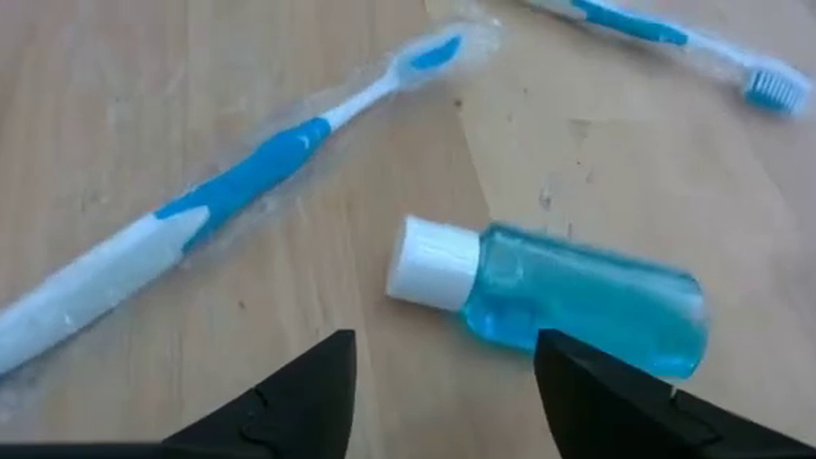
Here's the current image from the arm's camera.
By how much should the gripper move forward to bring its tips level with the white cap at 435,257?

0.7 inches.

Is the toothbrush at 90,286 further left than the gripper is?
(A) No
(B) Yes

B

